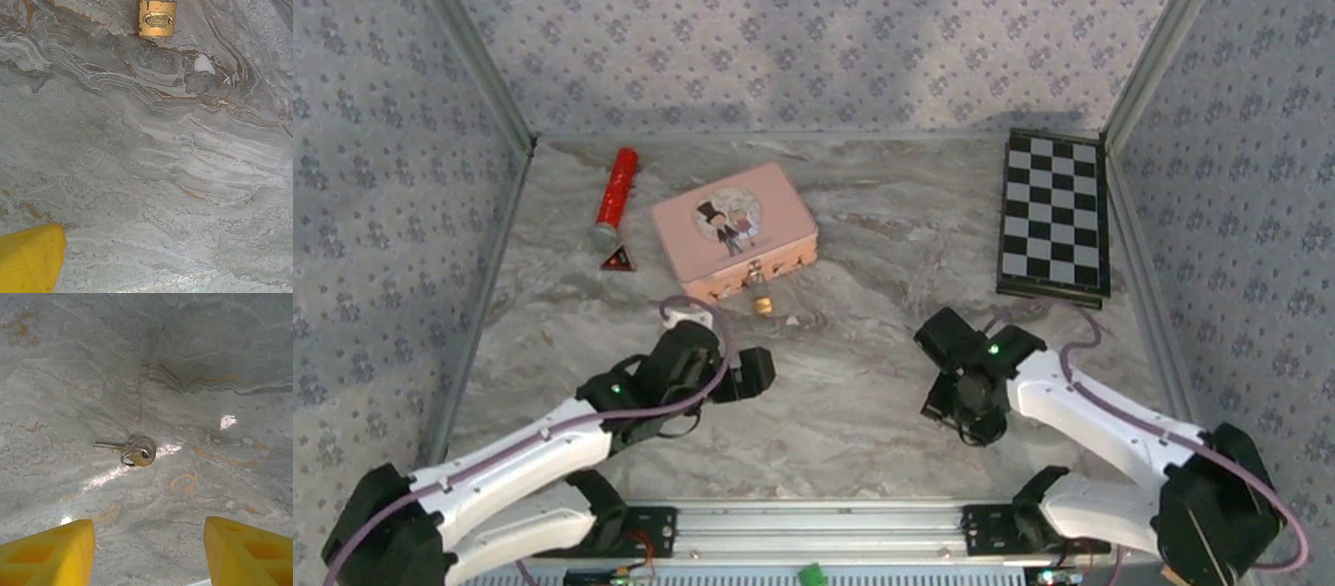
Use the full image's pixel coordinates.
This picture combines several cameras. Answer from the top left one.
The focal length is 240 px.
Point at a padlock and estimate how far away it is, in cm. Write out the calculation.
Pixel: (157, 17)
Opposite edges: (138, 18), (175, 18)
Size in the image = 175 - 138 = 37 px
Actual size ≈ 2.8 cm
Distance = focal length × actual size / size in the image = 240 × 2.8 / 37 = 18.2 cm
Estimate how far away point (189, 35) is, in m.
0.21
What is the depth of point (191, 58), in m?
0.21
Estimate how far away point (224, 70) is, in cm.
22.1
